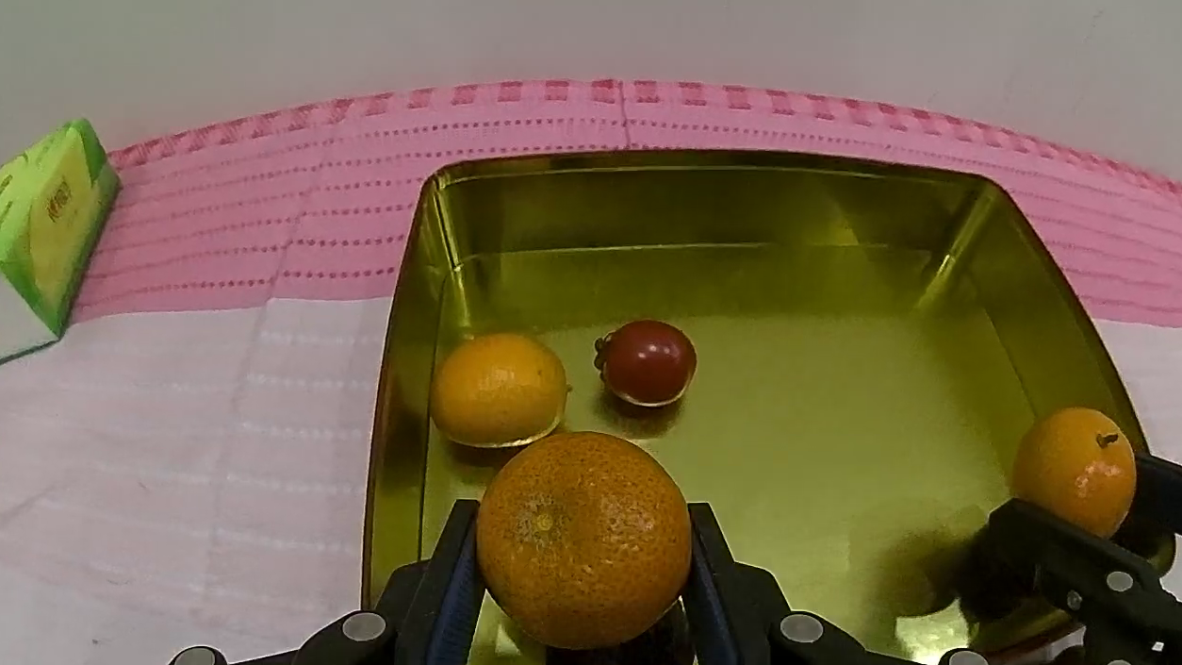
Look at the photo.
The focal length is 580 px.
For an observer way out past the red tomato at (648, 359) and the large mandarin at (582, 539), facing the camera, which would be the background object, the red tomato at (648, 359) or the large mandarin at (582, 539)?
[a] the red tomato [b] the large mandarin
[b]
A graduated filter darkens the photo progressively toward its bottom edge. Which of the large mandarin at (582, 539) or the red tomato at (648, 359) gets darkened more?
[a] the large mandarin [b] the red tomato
[a]
